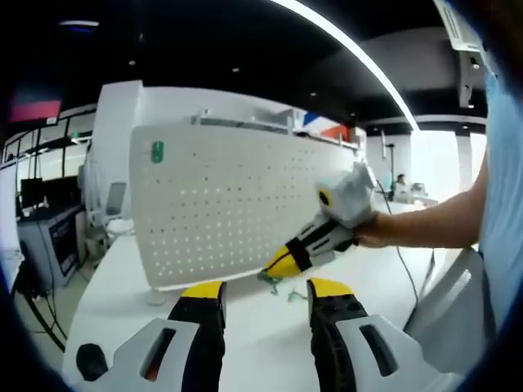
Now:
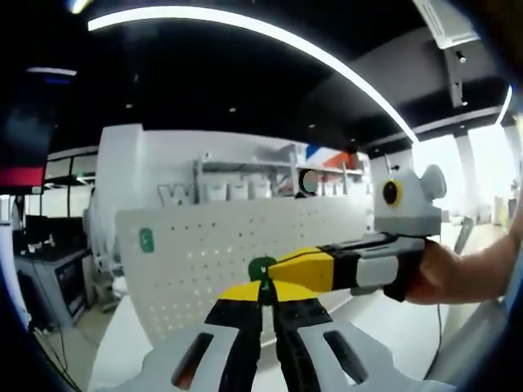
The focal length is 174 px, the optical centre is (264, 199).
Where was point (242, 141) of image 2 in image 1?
[242, 102]
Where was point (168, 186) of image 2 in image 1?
hidden
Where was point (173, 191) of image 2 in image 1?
hidden
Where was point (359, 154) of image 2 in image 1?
[357, 129]
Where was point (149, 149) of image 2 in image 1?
[148, 106]
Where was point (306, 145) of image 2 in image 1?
[305, 113]
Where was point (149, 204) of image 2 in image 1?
hidden
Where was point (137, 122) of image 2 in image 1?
[138, 79]
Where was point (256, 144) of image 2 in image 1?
[255, 106]
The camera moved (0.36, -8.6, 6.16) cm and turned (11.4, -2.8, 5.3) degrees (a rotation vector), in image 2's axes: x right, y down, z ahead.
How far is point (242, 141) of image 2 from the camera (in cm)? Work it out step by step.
In image 1: (242, 102)
Lens distortion: too large to triangulate
Depth by eye ≈ 304.7 cm
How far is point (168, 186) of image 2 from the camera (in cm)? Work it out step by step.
In image 1: hidden, so can't triangulate
Depth by eye ≈ 240.2 cm
